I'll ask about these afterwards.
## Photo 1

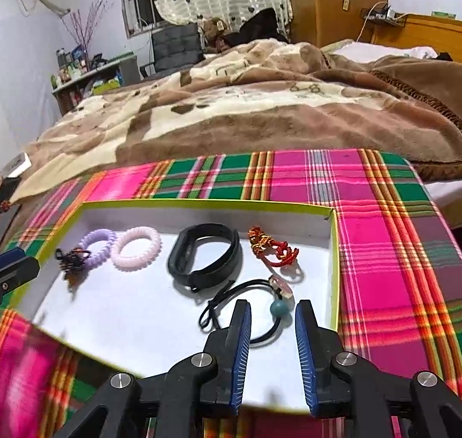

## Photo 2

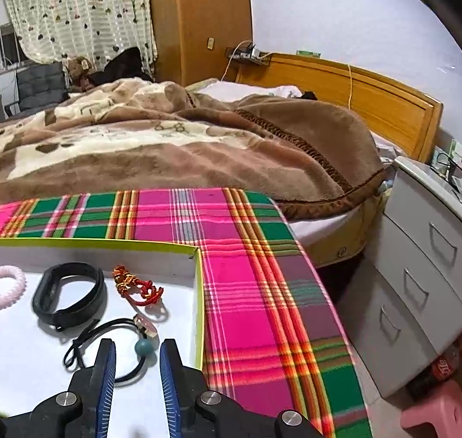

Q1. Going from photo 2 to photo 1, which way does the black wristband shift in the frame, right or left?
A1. right

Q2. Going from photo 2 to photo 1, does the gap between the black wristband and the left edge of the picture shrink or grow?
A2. grow

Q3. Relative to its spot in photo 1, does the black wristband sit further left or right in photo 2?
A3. left

